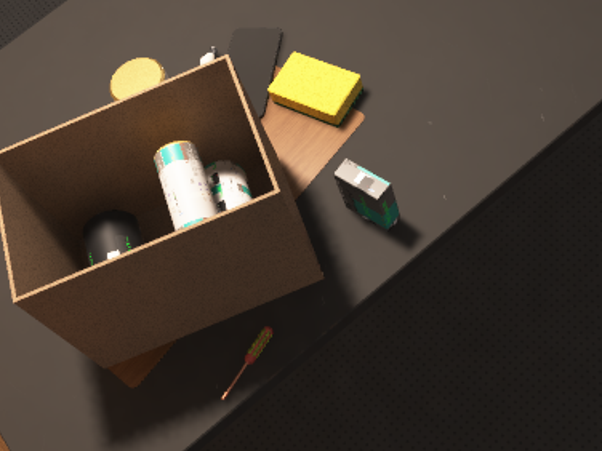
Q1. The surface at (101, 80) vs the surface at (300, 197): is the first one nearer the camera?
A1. No.

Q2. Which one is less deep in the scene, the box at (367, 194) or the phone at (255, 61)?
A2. Going with the box.

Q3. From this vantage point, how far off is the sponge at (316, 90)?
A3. 46.1 inches, roughly.

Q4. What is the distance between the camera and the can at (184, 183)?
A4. It's roughly 39.2 inches from the lens.

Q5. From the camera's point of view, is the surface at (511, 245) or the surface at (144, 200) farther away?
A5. The surface at (511, 245) is the more distant one.

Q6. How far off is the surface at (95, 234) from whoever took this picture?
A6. I'd say 43.1 inches.

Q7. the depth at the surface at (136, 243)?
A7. I'd say 43.2 inches.

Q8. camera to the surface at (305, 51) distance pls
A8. 49.2 inches.

